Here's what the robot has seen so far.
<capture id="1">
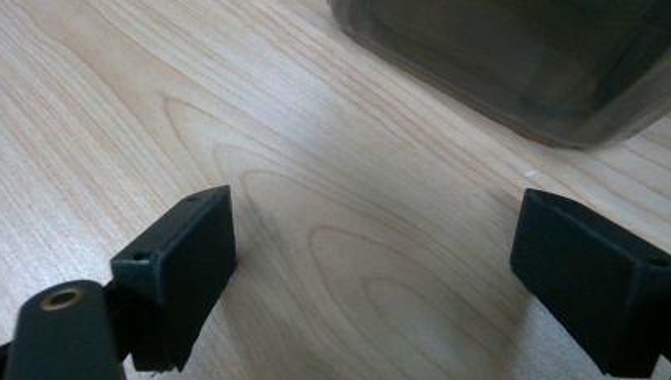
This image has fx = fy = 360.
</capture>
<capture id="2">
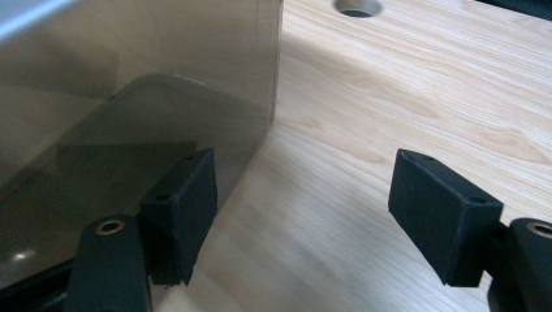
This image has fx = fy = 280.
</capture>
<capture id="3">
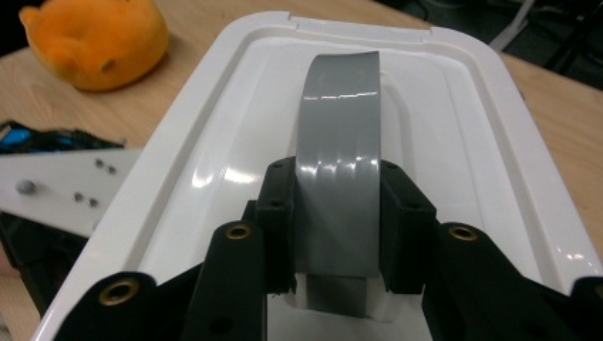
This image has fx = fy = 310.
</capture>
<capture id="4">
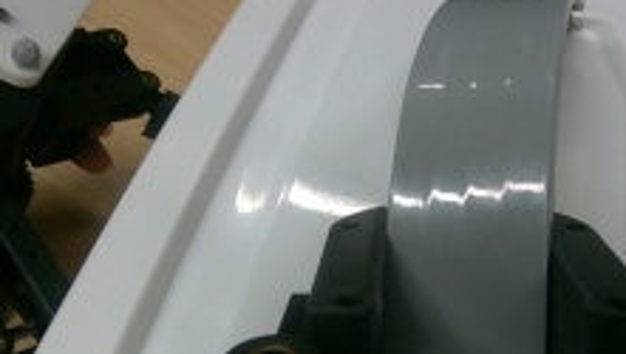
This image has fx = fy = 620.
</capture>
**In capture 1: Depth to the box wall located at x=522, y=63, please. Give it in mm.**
About 104 millimetres.

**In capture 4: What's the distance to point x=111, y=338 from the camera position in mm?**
157 millimetres, roughly.

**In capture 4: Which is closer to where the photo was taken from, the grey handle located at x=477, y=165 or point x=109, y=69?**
The grey handle located at x=477, y=165, by the look of it.

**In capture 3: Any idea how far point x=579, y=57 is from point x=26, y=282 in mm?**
The distance is about 2075 millimetres.

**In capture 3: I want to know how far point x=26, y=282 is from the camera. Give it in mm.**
Close to 172 millimetres.

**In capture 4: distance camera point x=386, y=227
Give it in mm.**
101 millimetres.

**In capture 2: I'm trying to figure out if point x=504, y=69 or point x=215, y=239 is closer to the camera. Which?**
The closer one is point x=215, y=239.

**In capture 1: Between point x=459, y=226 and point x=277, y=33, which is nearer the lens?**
Point x=459, y=226, I think.

